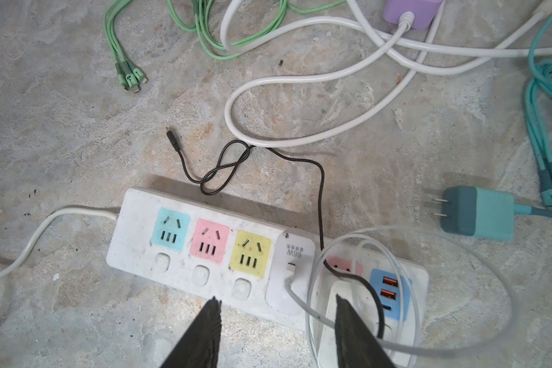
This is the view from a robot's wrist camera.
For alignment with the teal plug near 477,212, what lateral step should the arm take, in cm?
right: 17.8 centimeters
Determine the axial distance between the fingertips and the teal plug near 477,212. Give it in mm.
about 109 millimeters
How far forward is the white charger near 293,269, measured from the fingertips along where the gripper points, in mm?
about 60 millimeters
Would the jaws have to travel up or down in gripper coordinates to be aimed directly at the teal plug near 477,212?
down
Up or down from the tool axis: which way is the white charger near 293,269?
down
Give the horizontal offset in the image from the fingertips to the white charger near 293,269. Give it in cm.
right: 1.3 centimeters
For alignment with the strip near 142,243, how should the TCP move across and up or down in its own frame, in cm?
left: 13.2 centimeters, then down: 7.3 centimeters
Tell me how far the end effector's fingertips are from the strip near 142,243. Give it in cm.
about 19.6 centimeters
